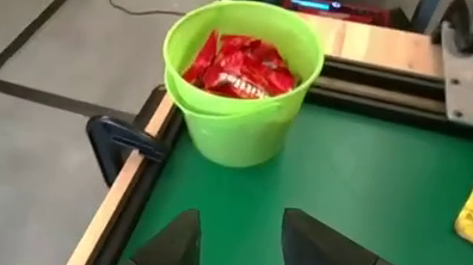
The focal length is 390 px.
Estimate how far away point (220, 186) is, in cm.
40.0
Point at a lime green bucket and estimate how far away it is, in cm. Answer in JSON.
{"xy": [238, 127], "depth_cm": 34.1}
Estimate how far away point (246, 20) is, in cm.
39.7
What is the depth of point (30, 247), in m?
1.272
